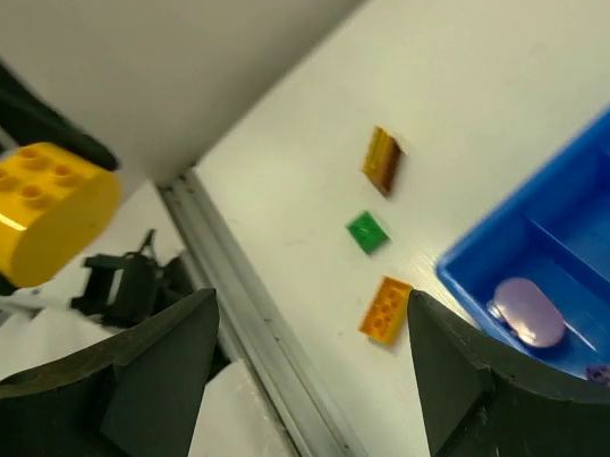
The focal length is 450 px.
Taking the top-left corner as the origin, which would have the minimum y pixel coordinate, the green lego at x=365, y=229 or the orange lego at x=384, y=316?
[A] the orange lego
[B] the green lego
[B]
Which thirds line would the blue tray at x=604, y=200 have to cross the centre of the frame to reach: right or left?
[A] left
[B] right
[A]
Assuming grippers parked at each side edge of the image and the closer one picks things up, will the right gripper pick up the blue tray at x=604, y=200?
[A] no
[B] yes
[B]
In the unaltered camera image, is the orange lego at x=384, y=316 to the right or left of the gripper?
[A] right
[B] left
[A]
